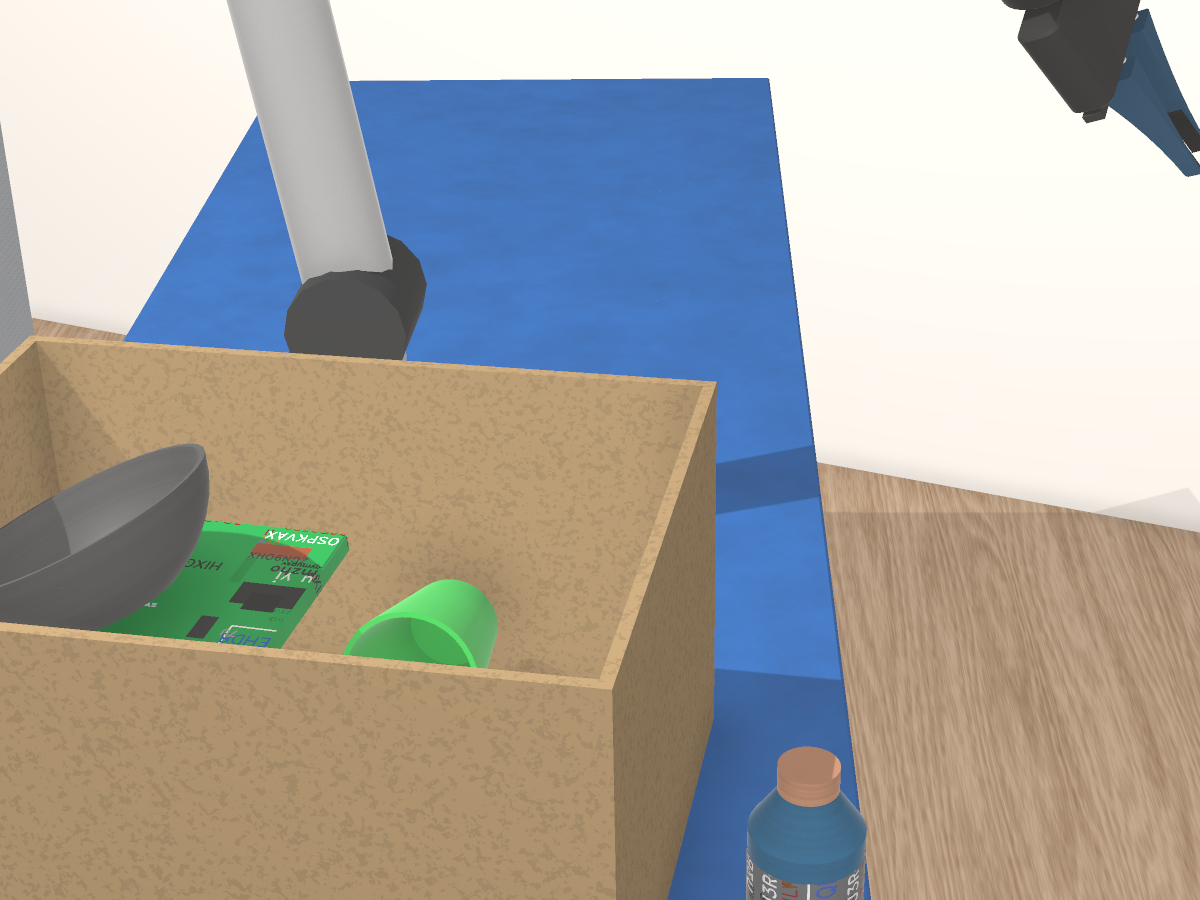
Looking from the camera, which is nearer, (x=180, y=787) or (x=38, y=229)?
(x=180, y=787)

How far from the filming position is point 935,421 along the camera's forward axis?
3382mm

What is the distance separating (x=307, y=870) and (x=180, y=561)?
196mm

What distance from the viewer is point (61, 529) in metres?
1.120

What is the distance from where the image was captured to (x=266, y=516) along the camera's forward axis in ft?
3.916

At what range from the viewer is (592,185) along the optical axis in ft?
6.630

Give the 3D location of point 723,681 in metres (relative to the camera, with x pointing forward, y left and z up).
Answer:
(1.238, -0.075, -0.141)

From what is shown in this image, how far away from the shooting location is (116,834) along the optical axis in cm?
93.4

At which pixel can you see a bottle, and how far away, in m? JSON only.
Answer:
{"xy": [806, 834], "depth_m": 0.956}

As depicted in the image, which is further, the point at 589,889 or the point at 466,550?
the point at 466,550

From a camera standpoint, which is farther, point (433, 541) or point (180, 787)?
point (433, 541)

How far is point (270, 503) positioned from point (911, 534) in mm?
2208

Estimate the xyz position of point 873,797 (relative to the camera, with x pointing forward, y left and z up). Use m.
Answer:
(2.671, -0.359, -0.456)

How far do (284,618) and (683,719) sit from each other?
0.216 m

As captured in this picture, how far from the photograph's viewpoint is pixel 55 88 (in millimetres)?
3849

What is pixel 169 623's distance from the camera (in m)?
1.073

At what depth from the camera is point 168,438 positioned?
1.182 metres

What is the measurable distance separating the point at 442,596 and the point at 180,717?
0.254m
